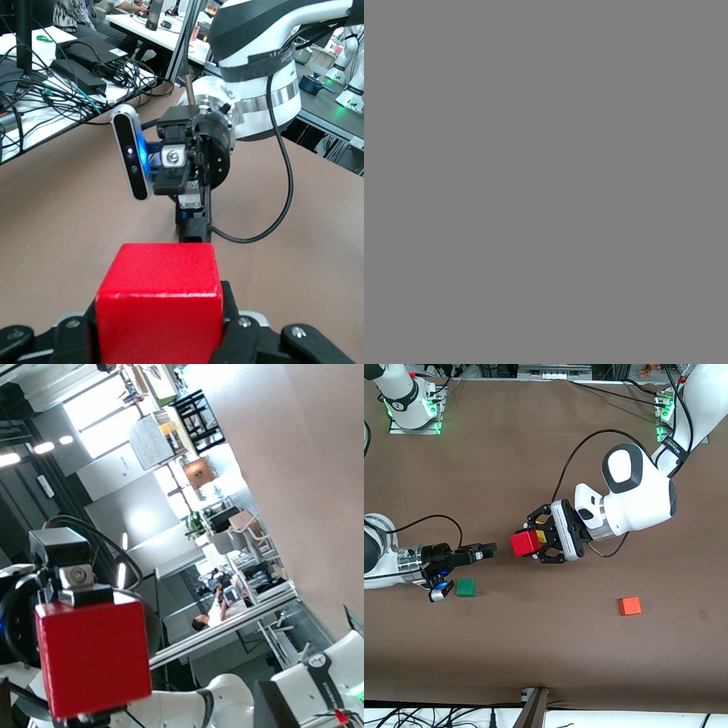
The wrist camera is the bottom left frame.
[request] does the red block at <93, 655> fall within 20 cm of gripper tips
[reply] yes
